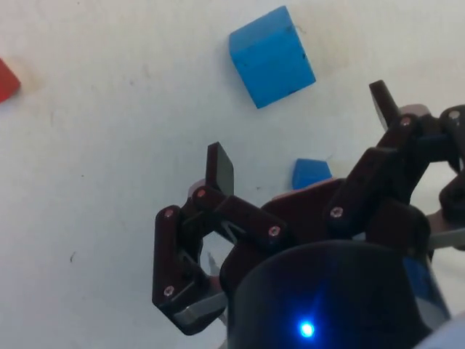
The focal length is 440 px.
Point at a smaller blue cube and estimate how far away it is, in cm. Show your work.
Location: (312, 174)
Endpoints: (292, 174), (330, 174)
Apparent size = 330 − 292 = 38 px
Real size ≈ 3.7 cm
Distance from the camera = focal length × real size ÷ apparent size = 440 × 3.7 ÷ 38 = 42.8 cm
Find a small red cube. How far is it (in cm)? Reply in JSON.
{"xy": [6, 79], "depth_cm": 36.1}
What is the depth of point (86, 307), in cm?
54.8
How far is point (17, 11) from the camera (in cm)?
34.7
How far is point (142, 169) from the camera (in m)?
0.43
